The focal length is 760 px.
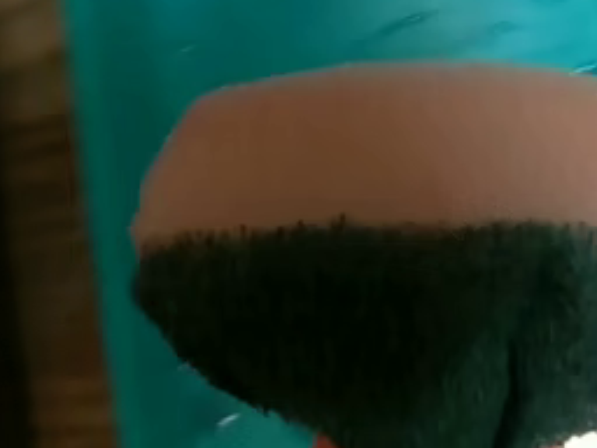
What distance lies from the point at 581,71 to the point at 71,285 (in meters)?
0.133

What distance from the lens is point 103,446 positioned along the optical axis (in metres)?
0.204

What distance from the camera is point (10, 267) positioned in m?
0.193

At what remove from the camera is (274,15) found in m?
0.175

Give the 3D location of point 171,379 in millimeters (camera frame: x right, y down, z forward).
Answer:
(-30, 39, 197)

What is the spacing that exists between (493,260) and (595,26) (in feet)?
0.450

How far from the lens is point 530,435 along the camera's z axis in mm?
67

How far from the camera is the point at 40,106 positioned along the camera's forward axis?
0.183 m

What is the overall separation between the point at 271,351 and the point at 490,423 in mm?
20

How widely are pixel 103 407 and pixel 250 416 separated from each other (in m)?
0.036

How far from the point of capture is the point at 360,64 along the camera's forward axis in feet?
0.581

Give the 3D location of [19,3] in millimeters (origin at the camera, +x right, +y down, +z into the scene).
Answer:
(-59, -48, 178)

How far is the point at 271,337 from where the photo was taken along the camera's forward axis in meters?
0.064

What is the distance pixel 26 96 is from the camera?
18.3 centimetres

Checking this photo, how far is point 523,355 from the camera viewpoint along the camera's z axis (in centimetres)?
6.2

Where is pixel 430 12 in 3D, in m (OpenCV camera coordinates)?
(0.031, -0.049, 0.173)
